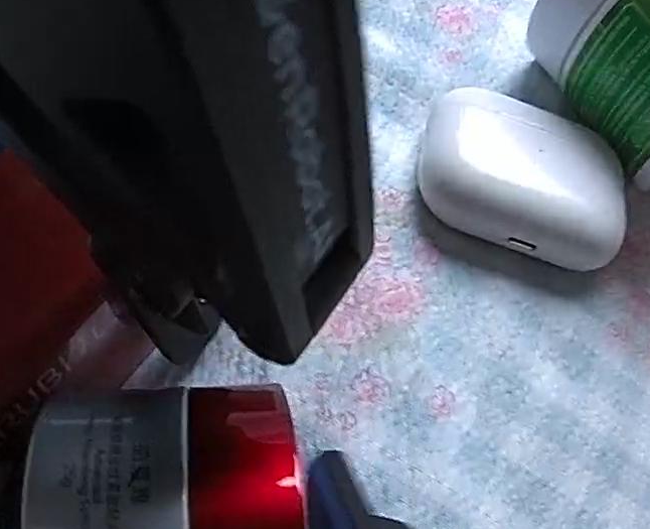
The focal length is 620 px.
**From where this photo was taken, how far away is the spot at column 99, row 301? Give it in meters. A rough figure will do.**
0.10 m

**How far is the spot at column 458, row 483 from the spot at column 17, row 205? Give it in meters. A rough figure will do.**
0.11 m

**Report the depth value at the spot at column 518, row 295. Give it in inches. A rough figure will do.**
6 in

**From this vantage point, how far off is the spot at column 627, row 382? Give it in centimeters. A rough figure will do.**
14 cm

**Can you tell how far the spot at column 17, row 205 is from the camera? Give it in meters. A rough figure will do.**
0.10 m

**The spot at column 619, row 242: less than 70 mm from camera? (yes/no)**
no

